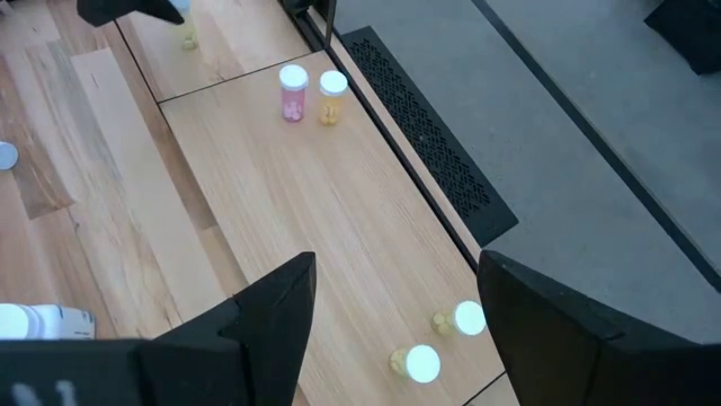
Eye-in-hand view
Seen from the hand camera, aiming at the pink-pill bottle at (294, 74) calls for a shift up.
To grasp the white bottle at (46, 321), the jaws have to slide left.
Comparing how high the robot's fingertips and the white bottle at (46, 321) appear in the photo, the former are higher.
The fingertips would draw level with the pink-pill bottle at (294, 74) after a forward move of 27.5 centimetres.
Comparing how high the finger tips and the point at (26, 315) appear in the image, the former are higher.
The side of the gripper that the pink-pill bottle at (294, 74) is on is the left.
